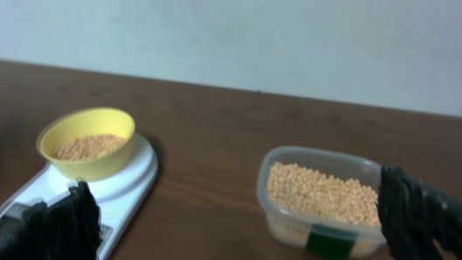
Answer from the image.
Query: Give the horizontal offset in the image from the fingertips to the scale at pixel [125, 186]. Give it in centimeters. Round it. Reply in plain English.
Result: To line the gripper up with the scale at pixel [125, 186], it needs to move 13 cm to the left.
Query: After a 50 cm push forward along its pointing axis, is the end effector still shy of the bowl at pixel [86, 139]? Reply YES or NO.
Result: NO
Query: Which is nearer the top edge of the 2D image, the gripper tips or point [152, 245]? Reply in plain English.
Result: The gripper tips are closer to the top edge than point [152, 245].
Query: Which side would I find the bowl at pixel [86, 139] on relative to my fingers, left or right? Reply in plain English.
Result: Relative to the end effector, the bowl at pixel [86, 139] falls on the left.
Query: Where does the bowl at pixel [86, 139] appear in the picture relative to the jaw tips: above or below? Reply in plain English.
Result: The bowl at pixel [86, 139] appears above the jaw tips in the picture.
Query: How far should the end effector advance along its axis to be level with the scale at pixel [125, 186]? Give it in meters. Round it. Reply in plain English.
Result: The scale at pixel [125, 186] lies ahead of the gripper tips, along the gripper axis, by 0.21 m.
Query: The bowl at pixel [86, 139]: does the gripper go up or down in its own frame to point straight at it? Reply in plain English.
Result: For pointing at the bowl at pixel [86, 139], the required vertical shift in the tool frame is down.
